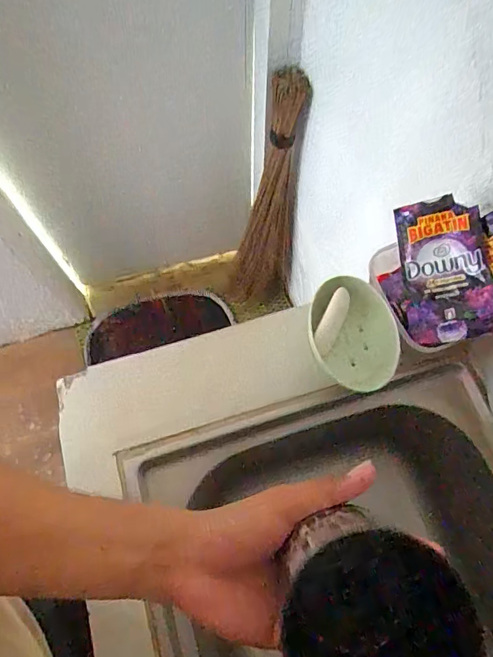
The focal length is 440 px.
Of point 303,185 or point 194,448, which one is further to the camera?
point 303,185

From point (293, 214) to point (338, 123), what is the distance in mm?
321

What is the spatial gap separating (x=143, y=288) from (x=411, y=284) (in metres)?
1.189

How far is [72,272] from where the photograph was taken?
1.405 m

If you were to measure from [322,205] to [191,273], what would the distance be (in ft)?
1.660

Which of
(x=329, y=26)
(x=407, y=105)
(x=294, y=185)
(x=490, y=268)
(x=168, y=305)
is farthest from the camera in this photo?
(x=168, y=305)

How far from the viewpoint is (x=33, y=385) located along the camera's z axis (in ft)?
4.815

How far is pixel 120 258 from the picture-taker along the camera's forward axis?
1.451 metres

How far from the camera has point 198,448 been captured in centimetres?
46.3

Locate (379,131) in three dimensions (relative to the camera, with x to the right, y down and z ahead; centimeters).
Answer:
(32.8, -48.7, 108.9)

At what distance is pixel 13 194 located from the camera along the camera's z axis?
1.073 meters

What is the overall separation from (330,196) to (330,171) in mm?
94

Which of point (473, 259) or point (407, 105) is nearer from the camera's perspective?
point (473, 259)

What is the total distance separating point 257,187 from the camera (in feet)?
4.086

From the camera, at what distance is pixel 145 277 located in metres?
1.532

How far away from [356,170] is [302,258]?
338 millimetres

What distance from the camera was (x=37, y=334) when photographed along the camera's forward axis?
4.505 ft

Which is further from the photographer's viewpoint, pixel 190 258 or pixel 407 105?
pixel 190 258

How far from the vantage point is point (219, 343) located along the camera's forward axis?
495mm

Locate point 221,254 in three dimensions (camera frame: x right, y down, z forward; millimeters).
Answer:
(-89, -264, 1561)

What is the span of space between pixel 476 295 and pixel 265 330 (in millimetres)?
218

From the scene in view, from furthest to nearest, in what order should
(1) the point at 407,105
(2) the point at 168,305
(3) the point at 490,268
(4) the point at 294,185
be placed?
(2) the point at 168,305 → (4) the point at 294,185 → (1) the point at 407,105 → (3) the point at 490,268

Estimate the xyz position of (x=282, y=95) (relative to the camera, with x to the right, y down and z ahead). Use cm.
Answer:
(7.6, -48.5, 91.6)
